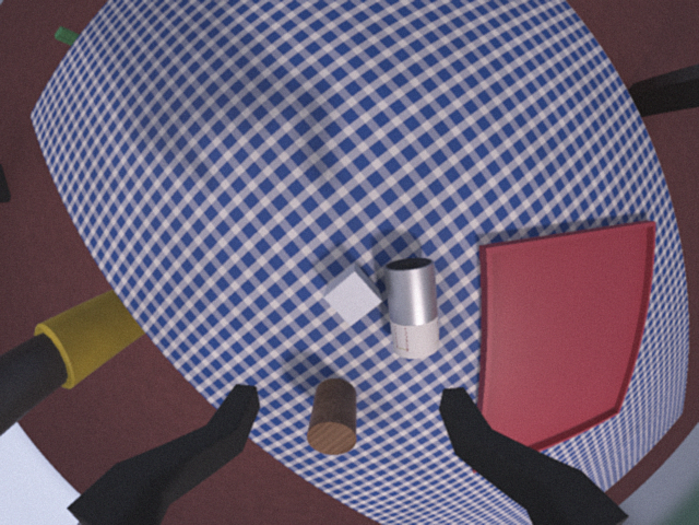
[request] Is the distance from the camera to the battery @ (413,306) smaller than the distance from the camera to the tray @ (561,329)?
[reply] yes
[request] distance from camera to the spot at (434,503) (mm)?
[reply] 265
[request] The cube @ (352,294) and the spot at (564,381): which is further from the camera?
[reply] spot at (564,381)
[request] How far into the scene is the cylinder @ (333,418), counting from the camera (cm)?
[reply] 17.6
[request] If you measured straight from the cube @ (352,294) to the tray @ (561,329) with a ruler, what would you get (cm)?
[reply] 19.3
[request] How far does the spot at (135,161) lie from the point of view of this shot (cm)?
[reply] 19.0
